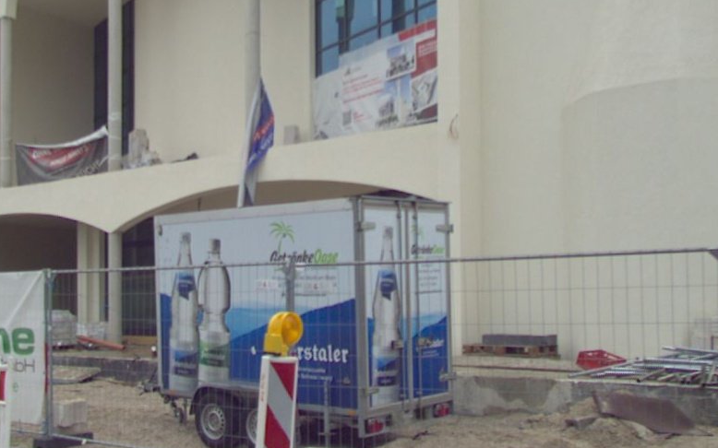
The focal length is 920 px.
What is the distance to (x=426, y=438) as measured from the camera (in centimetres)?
1006

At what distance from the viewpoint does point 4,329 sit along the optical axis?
407 inches

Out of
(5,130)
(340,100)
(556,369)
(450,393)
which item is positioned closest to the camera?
(450,393)

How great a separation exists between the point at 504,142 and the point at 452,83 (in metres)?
1.27

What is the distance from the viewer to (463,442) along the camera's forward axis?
31.6ft

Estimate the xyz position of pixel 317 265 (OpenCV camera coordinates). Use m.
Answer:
(-0.37, 0.35, 7.97)

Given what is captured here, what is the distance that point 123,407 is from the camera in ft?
45.5

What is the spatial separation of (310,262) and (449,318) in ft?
5.86

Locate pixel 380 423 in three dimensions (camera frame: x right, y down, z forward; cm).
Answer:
(21, 191, 909)

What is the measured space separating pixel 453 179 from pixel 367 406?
673cm

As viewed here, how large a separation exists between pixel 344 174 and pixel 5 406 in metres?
9.95

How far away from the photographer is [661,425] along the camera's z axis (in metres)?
10.4

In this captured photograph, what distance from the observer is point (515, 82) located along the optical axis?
611 inches

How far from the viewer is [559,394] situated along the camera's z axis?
11.8 metres

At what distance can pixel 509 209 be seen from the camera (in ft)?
50.6

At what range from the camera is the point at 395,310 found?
9474 millimetres

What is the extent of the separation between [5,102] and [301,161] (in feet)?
32.3

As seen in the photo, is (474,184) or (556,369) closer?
(556,369)

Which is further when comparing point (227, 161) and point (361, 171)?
point (227, 161)

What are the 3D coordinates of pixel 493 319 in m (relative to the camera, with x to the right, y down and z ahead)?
(2.14, 1.53, 15.43)

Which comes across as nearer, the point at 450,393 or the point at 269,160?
the point at 450,393

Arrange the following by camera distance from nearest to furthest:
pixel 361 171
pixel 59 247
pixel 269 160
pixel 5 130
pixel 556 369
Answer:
pixel 556 369, pixel 361 171, pixel 269 160, pixel 5 130, pixel 59 247

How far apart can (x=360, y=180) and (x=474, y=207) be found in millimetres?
2148
